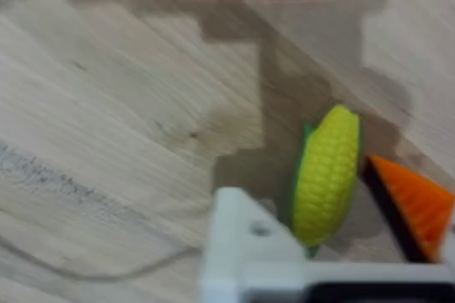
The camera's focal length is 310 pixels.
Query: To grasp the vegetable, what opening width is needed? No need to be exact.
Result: About 3 cm
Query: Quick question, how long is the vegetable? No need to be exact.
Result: About 9 cm
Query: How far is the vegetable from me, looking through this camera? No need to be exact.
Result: About 17 cm
